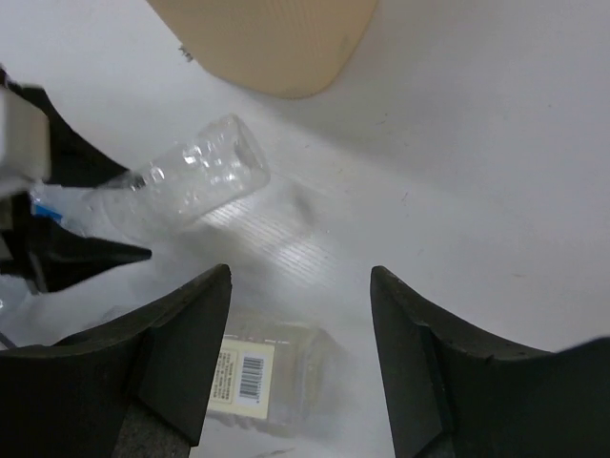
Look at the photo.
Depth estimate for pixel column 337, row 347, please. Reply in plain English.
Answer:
Maybe 34.2 cm.
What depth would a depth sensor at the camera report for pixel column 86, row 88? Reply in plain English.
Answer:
46.8 cm.
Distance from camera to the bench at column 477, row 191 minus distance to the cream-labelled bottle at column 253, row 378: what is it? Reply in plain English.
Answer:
Around 8.3 cm, I think.
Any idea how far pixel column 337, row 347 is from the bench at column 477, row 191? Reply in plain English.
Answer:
That's roughly 19.6 cm.
